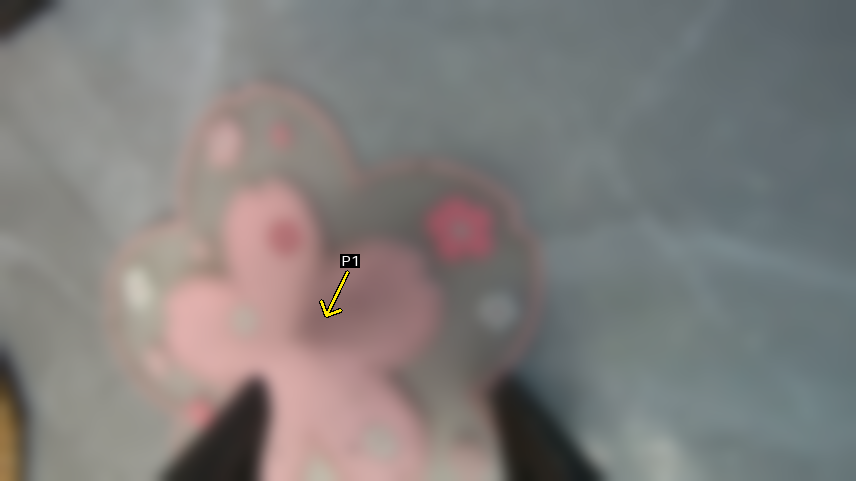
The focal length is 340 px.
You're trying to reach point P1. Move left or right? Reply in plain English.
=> To grasp point P1, the jaws have to slide left.
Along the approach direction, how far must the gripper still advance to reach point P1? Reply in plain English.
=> The approach depth from the fingertips to point P1 is about 0.021 metres.
